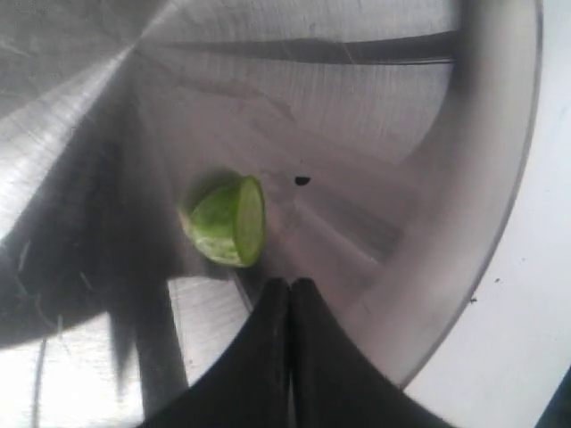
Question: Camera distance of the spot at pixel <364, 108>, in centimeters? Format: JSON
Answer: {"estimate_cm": 14.5}

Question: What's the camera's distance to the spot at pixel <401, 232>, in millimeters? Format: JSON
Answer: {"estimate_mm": 158}

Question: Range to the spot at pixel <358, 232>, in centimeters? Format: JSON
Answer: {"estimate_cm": 15.0}

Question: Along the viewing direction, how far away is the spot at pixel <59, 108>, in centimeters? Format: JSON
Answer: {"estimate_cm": 11.0}

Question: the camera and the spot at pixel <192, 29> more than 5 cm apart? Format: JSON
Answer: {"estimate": true}

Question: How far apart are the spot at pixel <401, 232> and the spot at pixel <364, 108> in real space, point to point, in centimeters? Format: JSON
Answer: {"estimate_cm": 4.6}

